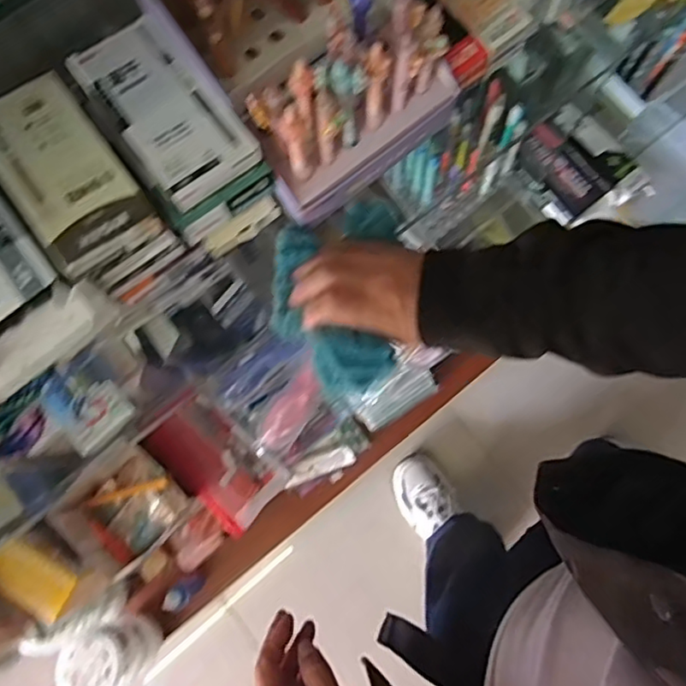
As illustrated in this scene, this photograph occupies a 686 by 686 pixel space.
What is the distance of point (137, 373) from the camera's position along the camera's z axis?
68.6 cm

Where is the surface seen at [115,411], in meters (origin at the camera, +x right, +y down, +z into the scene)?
(-0.240, 0.071, 0.649)

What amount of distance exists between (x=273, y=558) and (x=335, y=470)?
0.33 meters

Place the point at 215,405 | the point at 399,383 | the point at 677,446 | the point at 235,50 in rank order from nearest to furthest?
the point at 235,50 < the point at 215,405 < the point at 399,383 < the point at 677,446

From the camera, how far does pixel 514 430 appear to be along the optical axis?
1264 mm

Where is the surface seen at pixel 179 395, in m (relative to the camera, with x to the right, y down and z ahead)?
(-0.221, 0.069, 0.828)

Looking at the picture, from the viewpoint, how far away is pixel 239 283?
25.63 inches

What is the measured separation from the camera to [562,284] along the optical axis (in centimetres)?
37.4

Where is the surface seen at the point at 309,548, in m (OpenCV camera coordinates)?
(-0.073, 0.446, 1.370)

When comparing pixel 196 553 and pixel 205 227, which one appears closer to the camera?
pixel 205 227

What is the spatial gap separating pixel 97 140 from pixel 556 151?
2.074 ft

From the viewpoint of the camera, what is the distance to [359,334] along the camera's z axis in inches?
17.72

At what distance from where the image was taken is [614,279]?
355mm

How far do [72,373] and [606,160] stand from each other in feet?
2.45

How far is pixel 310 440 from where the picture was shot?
1135 millimetres

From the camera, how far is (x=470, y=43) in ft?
1.64

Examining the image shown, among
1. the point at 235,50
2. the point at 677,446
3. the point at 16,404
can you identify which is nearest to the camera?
the point at 235,50

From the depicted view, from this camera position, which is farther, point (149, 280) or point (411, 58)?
point (149, 280)

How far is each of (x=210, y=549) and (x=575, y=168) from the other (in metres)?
0.88

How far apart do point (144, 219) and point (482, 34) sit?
326mm

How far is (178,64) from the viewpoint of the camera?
43.4 cm

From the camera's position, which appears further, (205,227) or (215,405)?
(215,405)

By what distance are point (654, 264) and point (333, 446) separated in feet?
2.80
